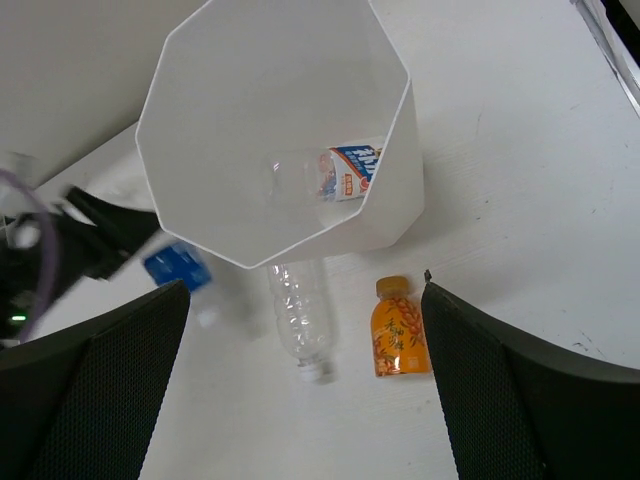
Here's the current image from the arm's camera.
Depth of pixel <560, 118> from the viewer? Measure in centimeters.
45.2

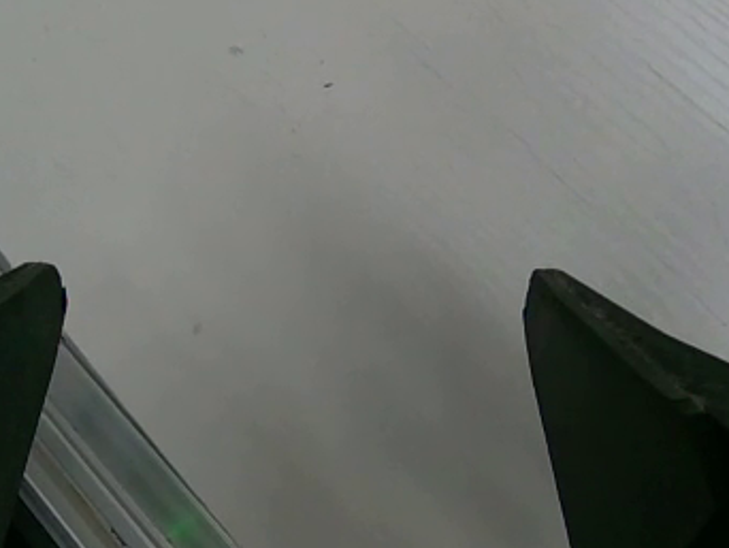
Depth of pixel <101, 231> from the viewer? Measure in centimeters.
33.0

